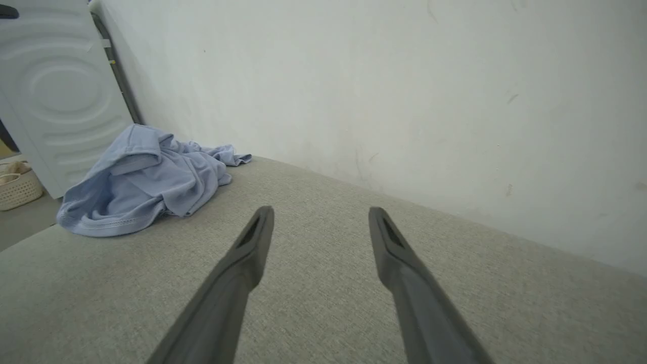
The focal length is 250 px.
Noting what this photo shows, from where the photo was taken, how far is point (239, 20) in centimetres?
57.2

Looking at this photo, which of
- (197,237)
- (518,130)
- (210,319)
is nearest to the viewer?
(210,319)

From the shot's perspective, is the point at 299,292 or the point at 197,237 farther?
the point at 197,237

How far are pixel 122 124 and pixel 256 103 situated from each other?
1.12 meters

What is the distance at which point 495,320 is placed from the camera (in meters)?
0.17

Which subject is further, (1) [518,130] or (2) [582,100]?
(1) [518,130]

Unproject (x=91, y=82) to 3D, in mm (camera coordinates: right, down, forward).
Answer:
(-1132, -482, 1186)

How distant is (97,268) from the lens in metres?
0.25

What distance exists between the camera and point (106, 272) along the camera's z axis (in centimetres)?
24.1

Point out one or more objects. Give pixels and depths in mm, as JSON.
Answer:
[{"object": "pale wall", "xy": [378, 76], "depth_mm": 411}]

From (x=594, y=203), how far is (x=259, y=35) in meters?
0.65

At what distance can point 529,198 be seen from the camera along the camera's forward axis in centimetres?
33.9

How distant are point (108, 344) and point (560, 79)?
0.49m

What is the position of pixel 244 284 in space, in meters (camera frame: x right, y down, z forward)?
(-0.024, 0.032, 0.078)

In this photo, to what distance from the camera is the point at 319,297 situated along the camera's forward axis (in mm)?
196

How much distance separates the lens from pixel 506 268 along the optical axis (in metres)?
0.22

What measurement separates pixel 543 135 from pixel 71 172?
1789 millimetres

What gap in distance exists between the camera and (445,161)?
15.64 inches
